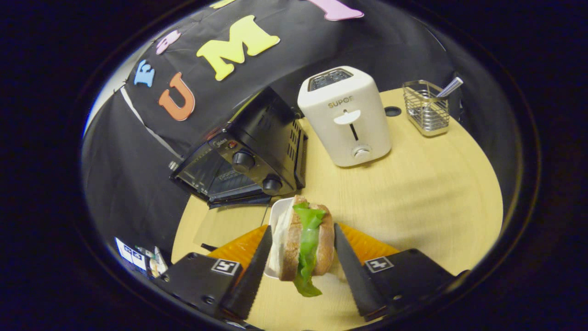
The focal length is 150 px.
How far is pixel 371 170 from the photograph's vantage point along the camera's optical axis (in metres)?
0.250

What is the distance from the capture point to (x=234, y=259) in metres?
0.075

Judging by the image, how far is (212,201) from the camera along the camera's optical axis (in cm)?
39.4

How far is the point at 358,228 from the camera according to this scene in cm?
19.9

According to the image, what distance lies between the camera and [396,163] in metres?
0.224

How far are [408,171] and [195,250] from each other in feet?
2.299

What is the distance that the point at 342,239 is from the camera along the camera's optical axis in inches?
4.26

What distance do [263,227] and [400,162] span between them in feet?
0.838

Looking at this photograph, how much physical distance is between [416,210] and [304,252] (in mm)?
183

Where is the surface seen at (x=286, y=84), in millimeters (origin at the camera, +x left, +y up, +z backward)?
(33, 389, -506)

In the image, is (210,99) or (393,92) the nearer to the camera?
(393,92)

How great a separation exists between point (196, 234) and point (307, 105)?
630 millimetres

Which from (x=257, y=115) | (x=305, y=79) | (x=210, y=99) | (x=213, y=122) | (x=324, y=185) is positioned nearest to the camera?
(x=257, y=115)

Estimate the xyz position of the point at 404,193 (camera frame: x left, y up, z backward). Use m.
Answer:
(-0.177, -0.045, -0.185)

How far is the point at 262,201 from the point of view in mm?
298

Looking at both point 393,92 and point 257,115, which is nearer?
point 257,115

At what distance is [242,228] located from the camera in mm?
331

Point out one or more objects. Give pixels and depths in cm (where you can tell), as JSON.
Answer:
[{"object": "wire basket", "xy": [424, 110]}, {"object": "white toaster", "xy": [344, 114], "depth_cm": 19.3}, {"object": "oven", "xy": [248, 152], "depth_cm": 20.2}, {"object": "white dish", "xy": [277, 216]}]
